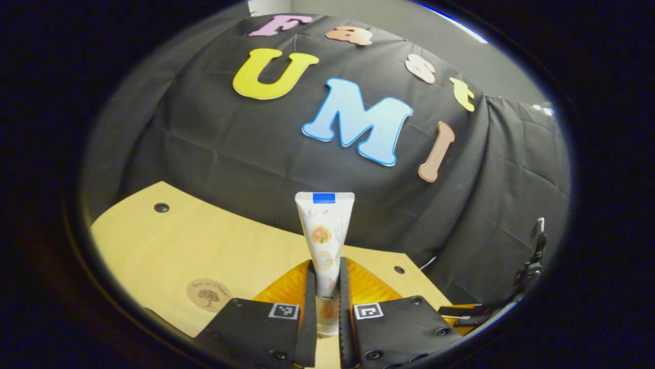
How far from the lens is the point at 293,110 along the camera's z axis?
0.58m

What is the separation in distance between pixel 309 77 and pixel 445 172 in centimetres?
88.3

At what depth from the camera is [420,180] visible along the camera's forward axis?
73.5cm

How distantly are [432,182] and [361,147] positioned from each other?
46.0 centimetres

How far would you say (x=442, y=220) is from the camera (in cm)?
84.7

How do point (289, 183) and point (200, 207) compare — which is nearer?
point (200, 207)

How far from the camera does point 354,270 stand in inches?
4.38

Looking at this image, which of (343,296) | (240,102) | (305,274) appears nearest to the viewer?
(343,296)

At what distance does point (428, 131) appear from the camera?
2.181ft

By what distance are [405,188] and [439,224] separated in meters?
0.44

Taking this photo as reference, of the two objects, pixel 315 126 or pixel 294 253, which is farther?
pixel 315 126

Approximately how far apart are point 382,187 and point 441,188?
406 millimetres

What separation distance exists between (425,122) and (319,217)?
83.7cm

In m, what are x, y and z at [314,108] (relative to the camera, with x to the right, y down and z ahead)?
(-0.054, -0.372, 0.594)

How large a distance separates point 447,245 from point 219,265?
3.926ft

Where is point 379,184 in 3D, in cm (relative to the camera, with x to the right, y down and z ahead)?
(23.2, -2.7, 70.9)

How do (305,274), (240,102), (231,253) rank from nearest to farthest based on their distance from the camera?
(305,274)
(231,253)
(240,102)

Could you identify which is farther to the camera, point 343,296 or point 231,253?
point 231,253

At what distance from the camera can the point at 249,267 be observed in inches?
13.55

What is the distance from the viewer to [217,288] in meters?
0.22

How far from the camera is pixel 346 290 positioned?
0.279 feet

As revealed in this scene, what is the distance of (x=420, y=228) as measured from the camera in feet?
2.73

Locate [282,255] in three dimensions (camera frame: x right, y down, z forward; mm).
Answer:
(-141, 230, 455)
